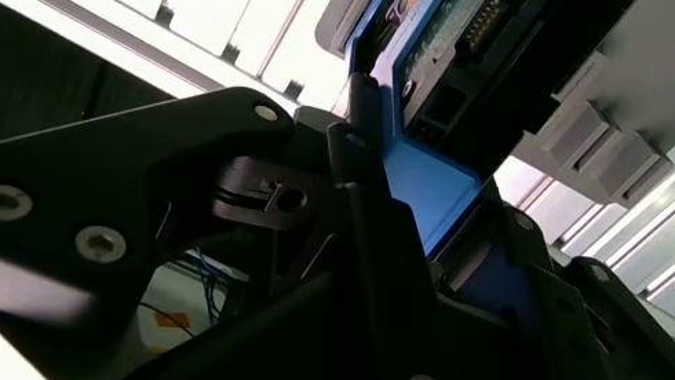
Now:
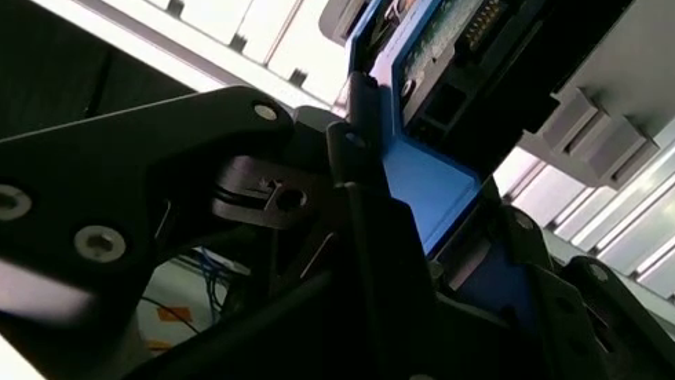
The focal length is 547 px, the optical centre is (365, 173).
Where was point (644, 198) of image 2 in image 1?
[656, 214]
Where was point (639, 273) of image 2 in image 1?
[650, 291]
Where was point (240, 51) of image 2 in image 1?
[232, 63]
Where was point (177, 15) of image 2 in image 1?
[166, 25]
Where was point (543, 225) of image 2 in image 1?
[548, 236]
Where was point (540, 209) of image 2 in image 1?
[547, 226]
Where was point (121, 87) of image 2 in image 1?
[117, 94]
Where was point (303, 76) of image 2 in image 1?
[299, 88]
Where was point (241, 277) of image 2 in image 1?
[240, 283]
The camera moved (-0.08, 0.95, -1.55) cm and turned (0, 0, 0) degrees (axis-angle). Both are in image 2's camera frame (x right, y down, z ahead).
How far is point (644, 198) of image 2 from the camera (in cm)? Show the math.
Match in image 1: (656, 214)
Lens distortion: small
Corrected for the turn = (656, 214) rotated by (0, 0, 0) degrees = (656, 214)
Disparity in y = 214 - 198 = 16 px
Pixels from centre = 214 - 173 = 41 px
Depth = (focal length × move down - pixels from centre × move ahead) / disparity = (547 × 0.95 - 41 × (-1.55)) / 16 = (519.65 - (-63.55)) / 16 = 583.2 / 16 = 36.5 cm
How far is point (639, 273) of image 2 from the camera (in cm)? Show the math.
Match in image 1: (650, 291)
Lens distortion: small
Corrected for the turn = (650, 291) rotated by (0, 0, 0) degrees = (650, 291)
Disparity in y = 291 - 273 = 18 px
Pixels from centre = 291 - 173 = 118 px
Depth = (focal length × move down - pixels from centre × move ahead) / disparity = (547 × 0.95 - 118 × (-1.55)) / 18 = (519.65 - (-182.9)) / 18 = 702.55 / 18 = 39.0 cm
